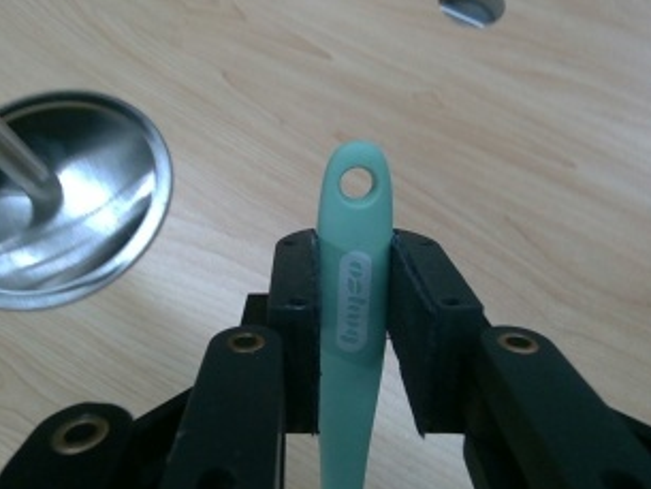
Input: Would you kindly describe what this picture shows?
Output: The picture shows two black gripper fingers holding a mint-green handle with a hole at its end, above a light wood-grain surface on which a round, shiny metal object is partly visible at the left and another small metallic item at the top edge.
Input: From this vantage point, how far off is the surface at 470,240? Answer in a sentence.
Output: In this image, the depth of the surface at 470,240 is roughly 0.277 m.
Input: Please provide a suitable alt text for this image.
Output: Black gripper jaws clasp a pale green handle over a light wood-grain surface, with a shiny metal object to the left.
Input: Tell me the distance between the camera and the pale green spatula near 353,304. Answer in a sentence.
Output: By my estimate, the pale green spatula near 353,304 is 0.101 m from the camera.
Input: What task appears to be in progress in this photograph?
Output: A gripper appears to be holding a utensil by its handle above a wooden surface.
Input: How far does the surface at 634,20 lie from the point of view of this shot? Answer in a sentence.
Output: The camera sees the surface at 634,20 at a depth of 0.348 m.
